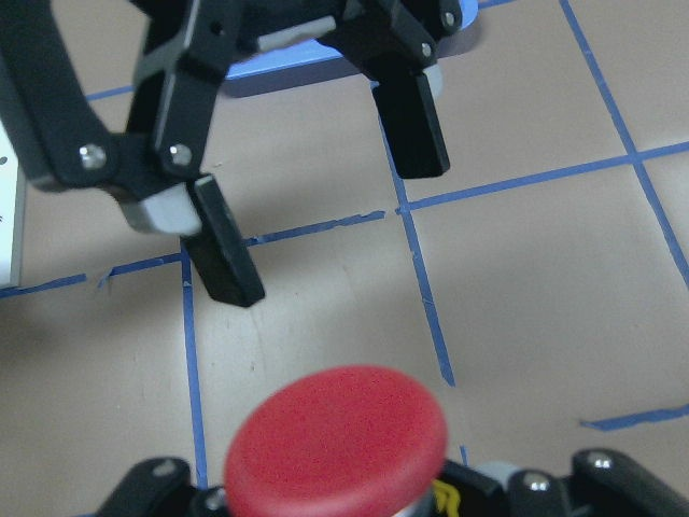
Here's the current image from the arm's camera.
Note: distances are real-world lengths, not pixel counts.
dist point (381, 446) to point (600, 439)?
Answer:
15.3 inches
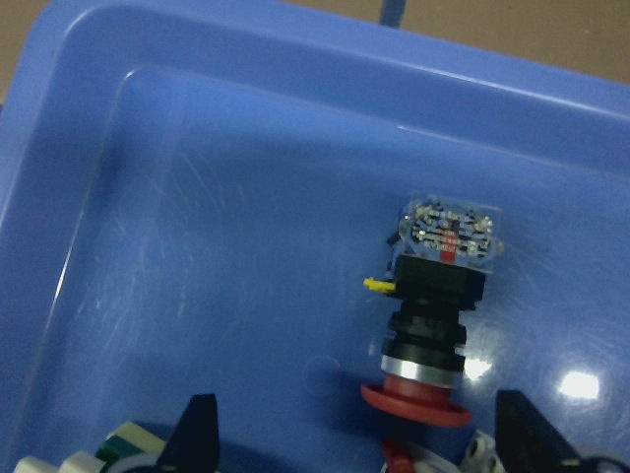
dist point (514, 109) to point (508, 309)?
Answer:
3.1 inches
